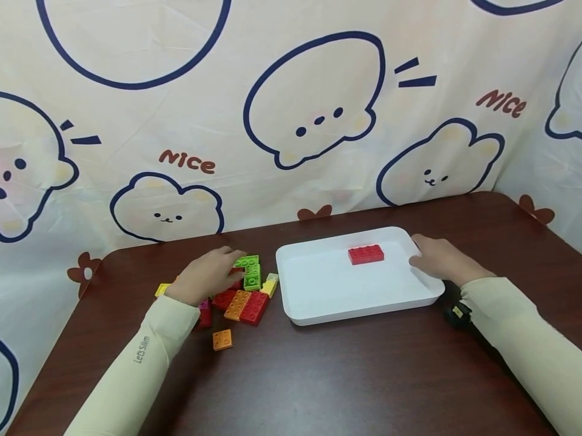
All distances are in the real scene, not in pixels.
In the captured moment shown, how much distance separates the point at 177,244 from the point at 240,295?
0.275 m

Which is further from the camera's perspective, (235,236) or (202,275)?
(235,236)

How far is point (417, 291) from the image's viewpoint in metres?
0.519

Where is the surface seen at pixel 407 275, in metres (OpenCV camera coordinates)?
(0.216, 0.120, 0.556)

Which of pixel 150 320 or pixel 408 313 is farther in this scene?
pixel 408 313

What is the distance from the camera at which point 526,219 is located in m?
0.638

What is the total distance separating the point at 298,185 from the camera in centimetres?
65.4

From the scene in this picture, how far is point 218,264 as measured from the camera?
0.473m

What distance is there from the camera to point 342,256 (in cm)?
60.4

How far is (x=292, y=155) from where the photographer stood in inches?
23.03

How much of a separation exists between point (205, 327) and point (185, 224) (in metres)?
0.279

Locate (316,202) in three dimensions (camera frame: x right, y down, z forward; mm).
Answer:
(62, -42, 702)

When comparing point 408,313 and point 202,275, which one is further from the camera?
point 408,313

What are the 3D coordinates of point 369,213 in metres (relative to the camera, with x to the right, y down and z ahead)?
(0.191, -0.012, 0.724)

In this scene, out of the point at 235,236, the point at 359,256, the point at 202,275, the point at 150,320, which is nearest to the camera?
the point at 150,320

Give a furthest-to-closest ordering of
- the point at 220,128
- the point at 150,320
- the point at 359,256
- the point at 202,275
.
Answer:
the point at 359,256
the point at 220,128
the point at 202,275
the point at 150,320

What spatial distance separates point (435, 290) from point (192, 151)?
20.32 inches

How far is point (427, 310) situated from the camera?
0.505 m

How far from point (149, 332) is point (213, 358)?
14.8 cm

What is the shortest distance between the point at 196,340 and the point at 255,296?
0.132 m

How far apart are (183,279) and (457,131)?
1.952ft

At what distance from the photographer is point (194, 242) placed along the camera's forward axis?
0.726 m

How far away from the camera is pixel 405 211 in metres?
0.706
